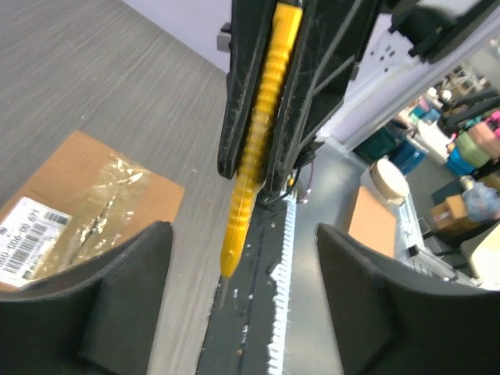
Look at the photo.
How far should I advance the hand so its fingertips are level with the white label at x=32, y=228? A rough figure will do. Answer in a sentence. Projected onto the approach axis, the distance from the fingertips to the white label at x=32, y=228 comes to 68mm.
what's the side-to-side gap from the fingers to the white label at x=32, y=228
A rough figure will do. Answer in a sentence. I need to move sideways to line up with the white label at x=32, y=228, and the move is 193mm to the left.
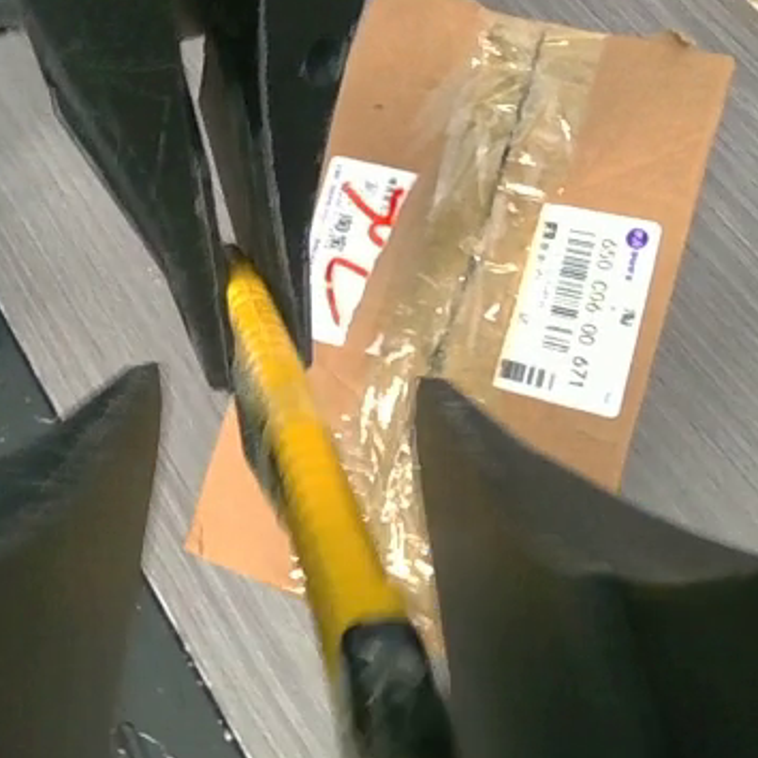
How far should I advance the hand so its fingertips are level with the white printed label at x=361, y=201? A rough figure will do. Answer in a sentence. Projected onto the approach axis, the distance from the fingertips to the white printed label at x=361, y=201 comes to 162mm.
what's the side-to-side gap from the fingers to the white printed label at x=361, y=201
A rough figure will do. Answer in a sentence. I need to move sideways to line up with the white printed label at x=361, y=201, and the move is 27mm to the right.
